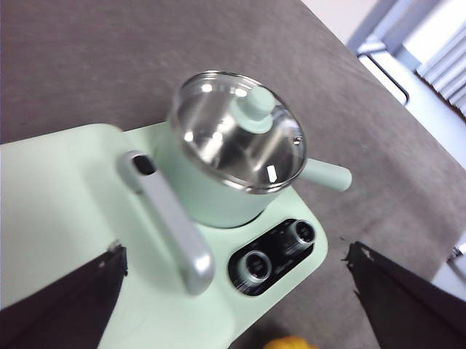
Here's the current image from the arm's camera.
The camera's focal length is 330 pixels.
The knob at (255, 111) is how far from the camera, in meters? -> Around 0.325 meters.
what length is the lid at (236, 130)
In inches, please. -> About 6.0 inches, I think.
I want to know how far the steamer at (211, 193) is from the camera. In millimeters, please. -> Roughly 319 millimeters.
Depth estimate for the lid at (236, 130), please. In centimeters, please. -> The lid at (236, 130) sits about 33.1 centimeters away.
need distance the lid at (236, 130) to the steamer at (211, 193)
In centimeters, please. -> That's roughly 6.8 centimeters.
